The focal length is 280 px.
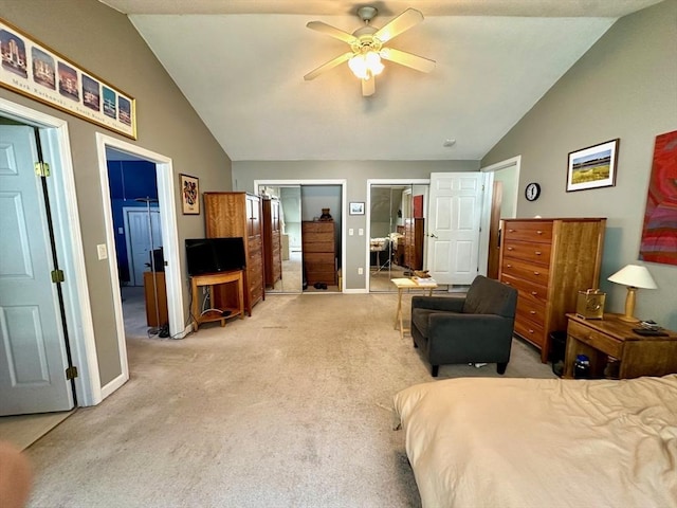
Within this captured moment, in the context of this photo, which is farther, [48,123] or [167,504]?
[48,123]

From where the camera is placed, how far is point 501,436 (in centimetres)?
108

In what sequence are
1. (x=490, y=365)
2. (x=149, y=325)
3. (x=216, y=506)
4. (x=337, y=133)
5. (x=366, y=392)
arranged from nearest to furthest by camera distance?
(x=216, y=506), (x=366, y=392), (x=490, y=365), (x=149, y=325), (x=337, y=133)

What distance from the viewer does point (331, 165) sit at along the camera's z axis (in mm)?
5035

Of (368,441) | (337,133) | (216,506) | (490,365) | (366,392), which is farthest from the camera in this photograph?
(337,133)

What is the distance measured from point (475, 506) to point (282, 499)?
1.01m

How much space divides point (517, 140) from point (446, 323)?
321 cm

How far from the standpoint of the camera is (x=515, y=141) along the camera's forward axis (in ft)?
13.3

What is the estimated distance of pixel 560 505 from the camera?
2.71 ft

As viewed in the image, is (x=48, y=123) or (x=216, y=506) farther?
(x=48, y=123)

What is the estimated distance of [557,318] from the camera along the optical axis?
273 cm

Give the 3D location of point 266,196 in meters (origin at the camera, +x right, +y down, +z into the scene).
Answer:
(-1.36, -1.08, 5.19)

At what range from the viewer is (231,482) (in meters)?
1.52

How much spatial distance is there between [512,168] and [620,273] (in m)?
3.50

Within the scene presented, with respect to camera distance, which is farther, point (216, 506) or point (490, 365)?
point (490, 365)

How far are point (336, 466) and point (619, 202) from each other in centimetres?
328

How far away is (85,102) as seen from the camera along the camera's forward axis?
6.90 ft

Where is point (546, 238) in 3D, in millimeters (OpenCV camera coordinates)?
(2041, -151, 2719)

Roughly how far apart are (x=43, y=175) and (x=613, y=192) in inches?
185

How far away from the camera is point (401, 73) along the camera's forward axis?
320 centimetres

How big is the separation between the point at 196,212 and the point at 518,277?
4.11 m

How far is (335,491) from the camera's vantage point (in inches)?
57.8

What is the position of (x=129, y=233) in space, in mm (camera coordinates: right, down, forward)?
(-4129, -408, 5473)
